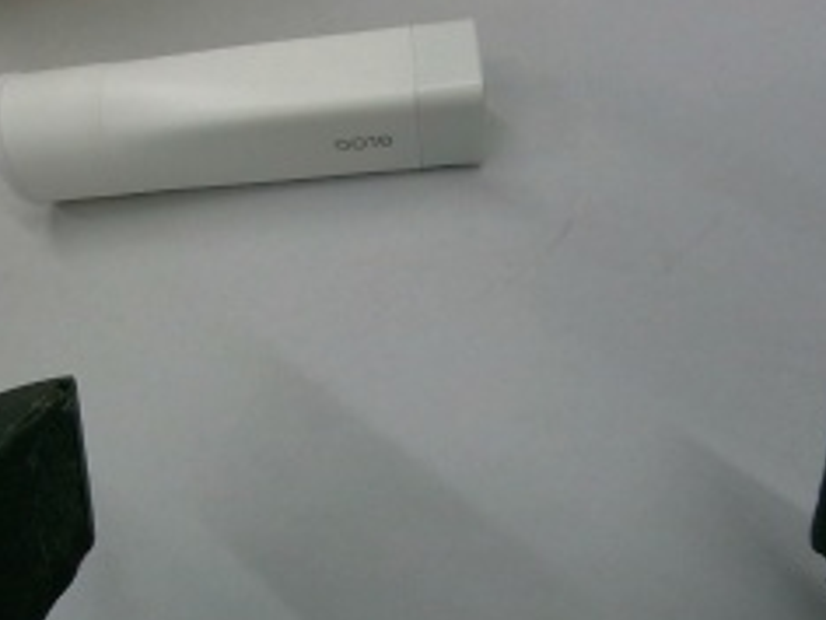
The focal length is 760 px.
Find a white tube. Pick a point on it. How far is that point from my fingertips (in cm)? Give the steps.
Where the fingertips would meet: pixel (440, 394), depth: about 11.2 cm
White tube: pixel (341, 103), depth: about 13.1 cm
Forward = object depth - fingertip depth = 13.1 - 11.2 = 1.9 cm
Right of the fingertips: about -1.6 cm
Down from the fingertips: about -4.9 cm
Straight-line distance = sqrt(forward^2 + right^2 + down^2) = sqrt(1.9^2 + (-1.6)^2 + (-4.9)^2) = 5.5 cm
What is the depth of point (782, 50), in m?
0.146
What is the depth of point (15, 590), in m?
0.071
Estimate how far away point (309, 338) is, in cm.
13.1
